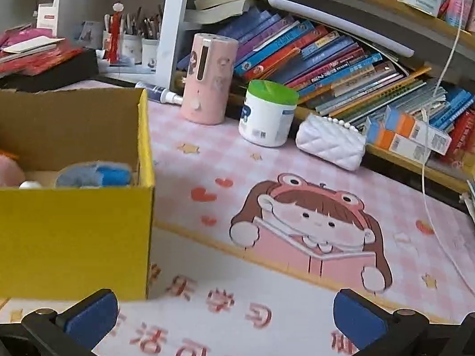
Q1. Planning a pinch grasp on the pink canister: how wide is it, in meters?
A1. It measures about 0.079 m.

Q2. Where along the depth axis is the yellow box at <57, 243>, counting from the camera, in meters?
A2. Somewhere near 0.214 m.

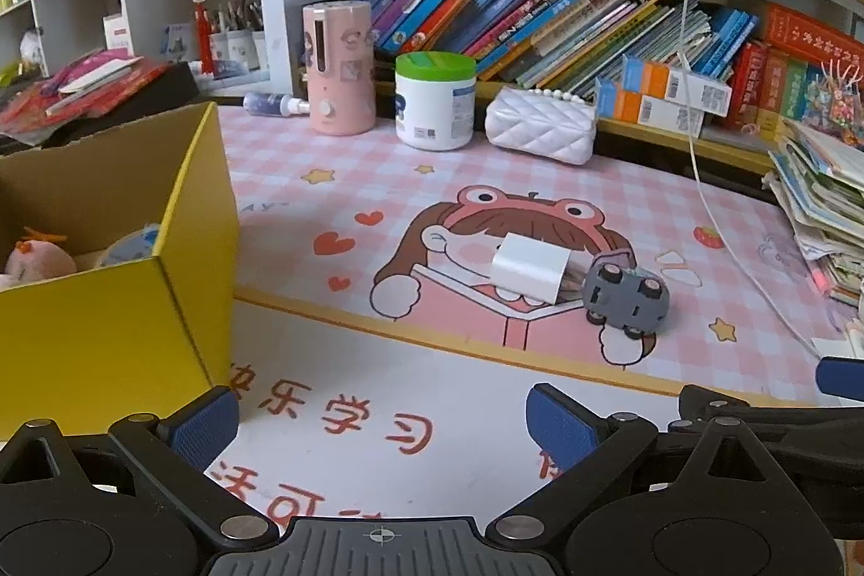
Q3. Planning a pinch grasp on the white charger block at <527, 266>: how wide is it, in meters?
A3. It measures about 0.049 m.

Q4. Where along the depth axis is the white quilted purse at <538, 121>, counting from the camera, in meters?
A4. Somewhere near 0.462 m.

